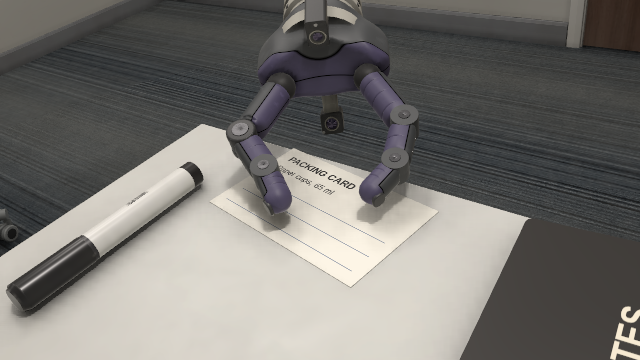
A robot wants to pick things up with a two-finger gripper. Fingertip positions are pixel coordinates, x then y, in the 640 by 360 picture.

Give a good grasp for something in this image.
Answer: [[87, 226], [141, 256]]

